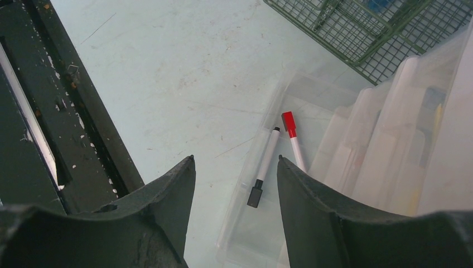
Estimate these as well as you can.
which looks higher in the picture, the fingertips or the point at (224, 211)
The fingertips are higher in the picture.
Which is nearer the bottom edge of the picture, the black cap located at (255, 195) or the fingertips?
The black cap located at (255, 195) is nearer the bottom of the picture than the fingertips.
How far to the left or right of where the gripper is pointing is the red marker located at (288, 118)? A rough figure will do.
Something like 7 cm to the right.
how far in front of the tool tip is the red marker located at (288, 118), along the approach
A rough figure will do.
13 cm.
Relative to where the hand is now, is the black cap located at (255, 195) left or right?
Right.
